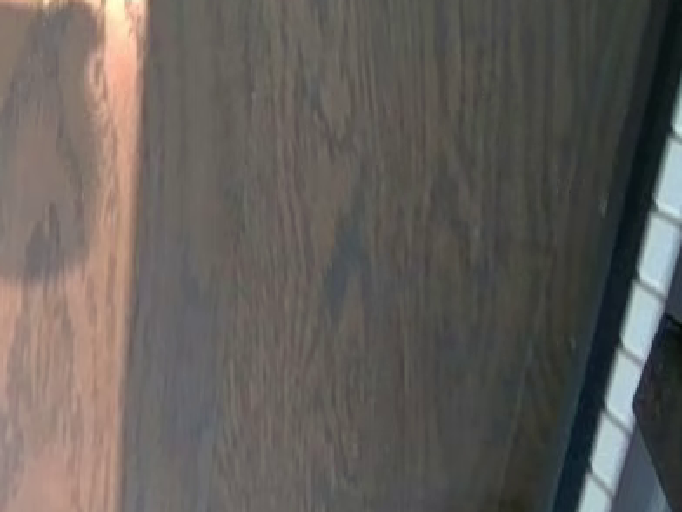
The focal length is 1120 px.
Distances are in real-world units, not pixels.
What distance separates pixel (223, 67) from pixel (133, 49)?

My estimate is 3.3 cm.

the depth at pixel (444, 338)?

Roughly 47.7 cm from the viewpoint.

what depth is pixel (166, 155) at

The camera is 41.7 cm from pixel (166, 155).

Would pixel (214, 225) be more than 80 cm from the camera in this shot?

no

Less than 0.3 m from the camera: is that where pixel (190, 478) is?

no

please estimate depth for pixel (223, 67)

Depth: 41.4 cm.

